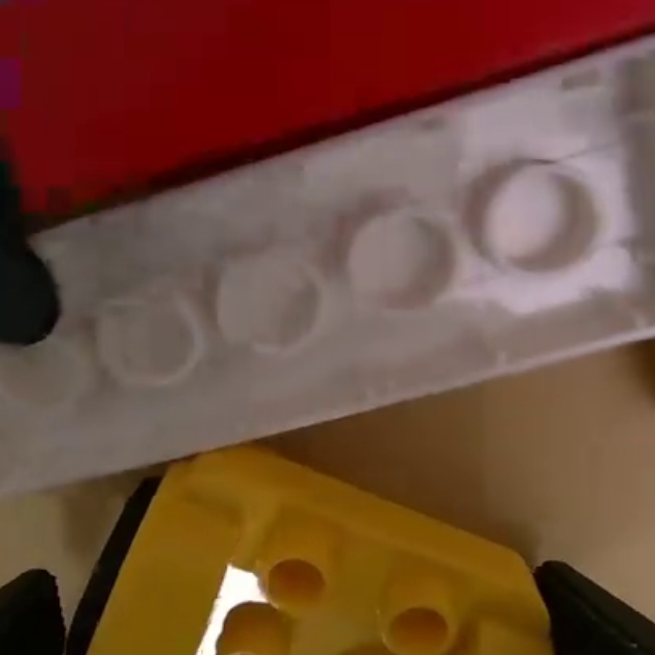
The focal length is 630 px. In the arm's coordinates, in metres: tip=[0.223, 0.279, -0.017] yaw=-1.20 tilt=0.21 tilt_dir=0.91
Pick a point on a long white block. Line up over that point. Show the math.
Long white block: pixel (343, 263)
Spot straight below the gripper: (295, 601)
Error right in the image ≈ 0.006 m
Error up in the image ≈ 0.051 m
Image right, in the arm's axes = (cos(yaw), sin(yaw)) = (cos(-1.20), sin(-1.20)) = (0.362, -0.932)
Image up, in the arm's axes = (-sin(yaw), cos(yaw)) = (0.932, 0.362)
Move = error right * image right + error up * image up = 0.006 * (0.362, -0.932) + 0.051 * (0.932, 0.362) = (0.050, 0.013) m
New position = tip + move = (0.223, 0.279) + (0.050, 0.013) = (0.273, 0.292) m
Distance to move = sqrt(0.050^2 + 0.013^2) = 0.052 m
Lined up already (within 0.02 m)? 0.052 >= 0.02, so no
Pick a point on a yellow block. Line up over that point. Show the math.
Yellow block: pixel (295, 536)
Spot straight below the gripper: (295, 601)
Error right in the image ≈ 0.002 m
Error up in the image ≈ 0.019 m
Image right, in the arm's axes = (cos(yaw), sin(yaw)) = (cos(-1.20), sin(-1.20)) = (0.362, -0.932)
Image up, in the arm's axes = (-sin(yaw), cos(yaw)) = (0.932, 0.362)
Move = error right * image right + error up * image up = 0.002 * (0.362, -0.932) + 0.019 * (0.932, 0.362) = (0.018, 0.005) m
New position = tip + move = (0.223, 0.279) + (0.018, 0.005) = (0.241, 0.284) m
Distance to move = sqrt(0.018^2 + 0.005^2) = 0.019 m
Lined up already (within 0.02 m)? 0.019 < 0.02, so yes
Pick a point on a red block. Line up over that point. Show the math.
Red block: pixel (327, 63)
Spot straight below the gripper: (295, 601)
Error right in the image ≈ 0.006 m
Error up in the image ≈ 0.070 m
Image right, in the arm's axes = (cos(yaw), sin(yaw)) = (cos(-1.20), sin(-1.20)) = (0.362, -0.932)
Image up, in the arm's axes = (-sin(yaw), cos(yaw)) = (0.932, 0.362)
Move = error right * image right + error up * image up = 0.006 * (0.362, -0.932) + 0.070 * (0.932, 0.362) = (0.067, 0.020) m
New position = tip + move = (0.223, 0.279) + (0.067, 0.020) = (0.290, 0.299) m
Distance to move = sqrt(0.067^2 + 0.020^2) = 0.070 m
Lined up already (within 0.02 m)? 0.070 >= 0.02, so no
